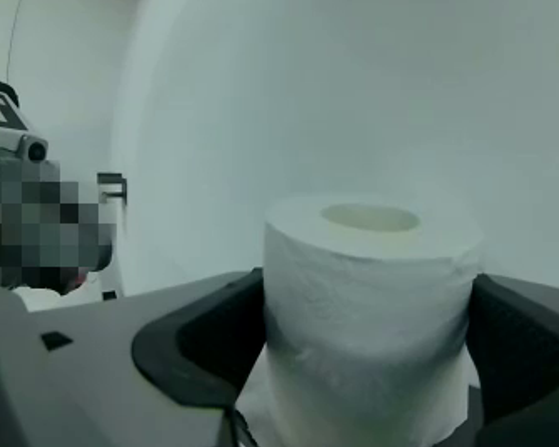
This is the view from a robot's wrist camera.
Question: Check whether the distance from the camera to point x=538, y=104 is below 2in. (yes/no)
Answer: No

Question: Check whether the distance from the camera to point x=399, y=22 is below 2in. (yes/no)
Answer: No

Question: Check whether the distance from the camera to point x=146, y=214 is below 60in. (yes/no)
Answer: Yes

